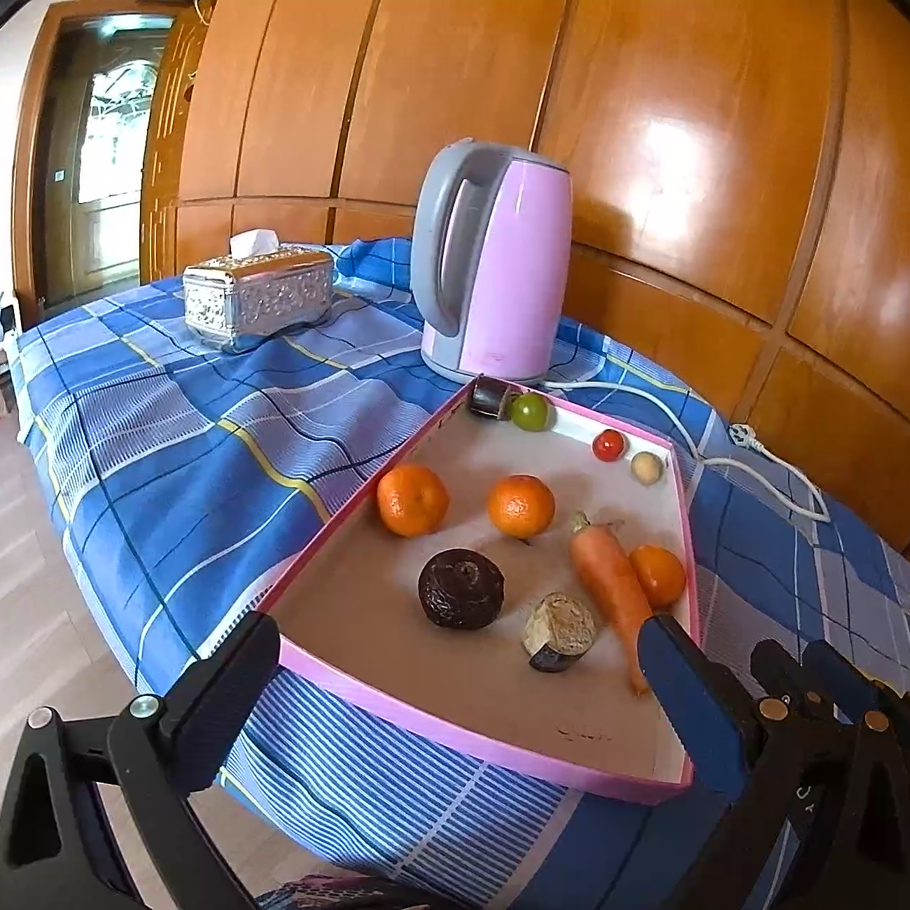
If the silver tissue box near x=259, y=298 were picked up and set down at the pink kettle near x=497, y=267, it would have traveled across the image to the right.
Measured against the silver tissue box near x=259, y=298, the green fruit near x=530, y=411 falls to the right in the image.
Pushing the silver tissue box near x=259, y=298 to the dark wrinkled round fruit near x=462, y=586 moves it, in depth from the camera, closer
Horizontal centring requires the carrot near x=609, y=589 to move toward the left.
